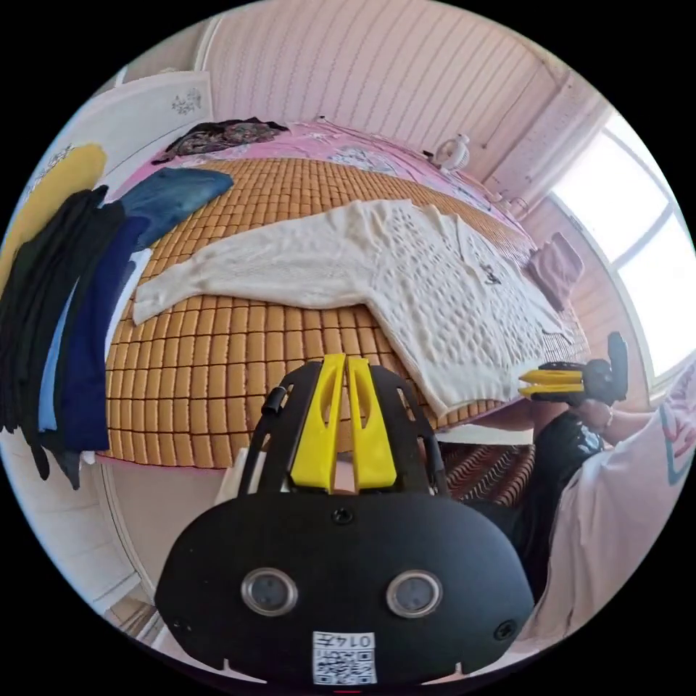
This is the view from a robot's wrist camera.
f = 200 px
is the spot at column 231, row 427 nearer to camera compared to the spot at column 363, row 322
yes
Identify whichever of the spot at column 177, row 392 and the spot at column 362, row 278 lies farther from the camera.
spot at column 362, row 278
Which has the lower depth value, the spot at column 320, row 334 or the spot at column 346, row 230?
spot at column 320, row 334
